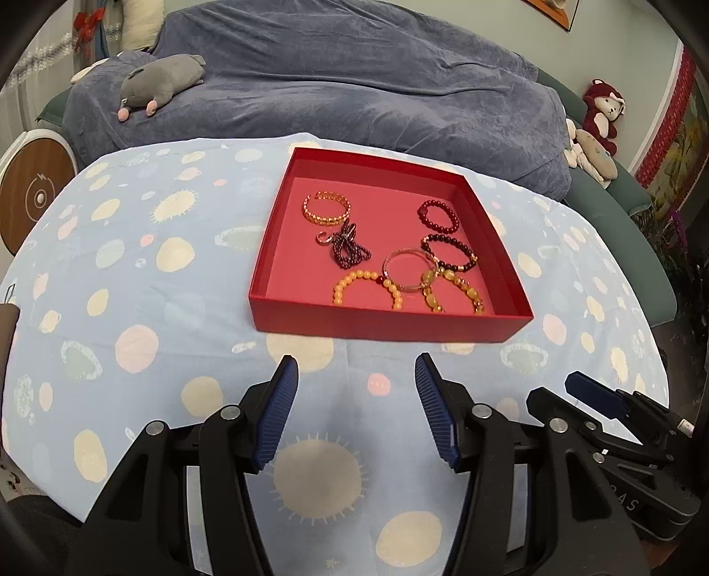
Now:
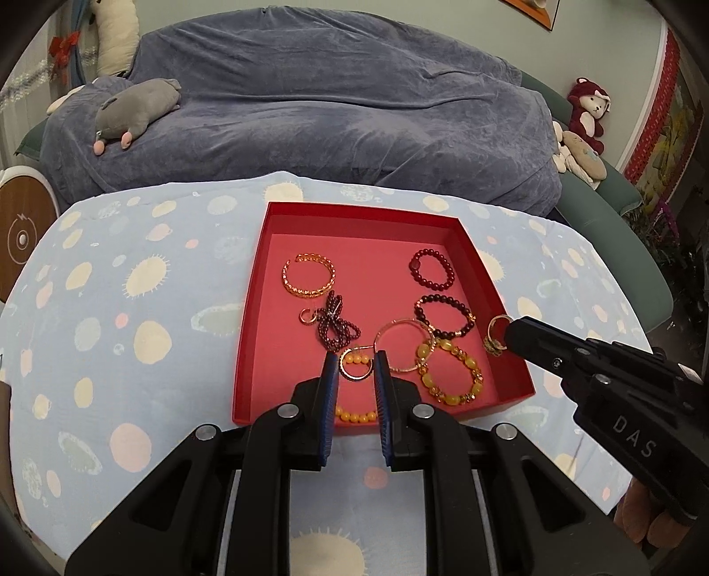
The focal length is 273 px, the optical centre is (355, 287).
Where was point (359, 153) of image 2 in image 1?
[375, 131]
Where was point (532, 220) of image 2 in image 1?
[537, 197]
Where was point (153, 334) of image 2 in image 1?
[178, 248]
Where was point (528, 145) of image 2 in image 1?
[540, 137]
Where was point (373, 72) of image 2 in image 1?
[392, 59]
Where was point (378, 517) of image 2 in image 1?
[379, 427]
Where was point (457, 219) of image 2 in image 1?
[463, 177]
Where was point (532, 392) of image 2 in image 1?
[530, 316]
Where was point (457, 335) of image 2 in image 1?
[460, 269]
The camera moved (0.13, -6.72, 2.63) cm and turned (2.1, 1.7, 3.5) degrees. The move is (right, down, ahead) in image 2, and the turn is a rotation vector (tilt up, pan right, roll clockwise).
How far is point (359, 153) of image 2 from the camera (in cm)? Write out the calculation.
Match in image 1: (375, 131)
Lens distortion: too large to triangulate
Estimated depth ≈ 77.3 cm
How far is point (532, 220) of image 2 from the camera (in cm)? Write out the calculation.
Match in image 1: (537, 197)
Lens distortion: too large to triangulate
Estimated depth ≈ 50.4 cm
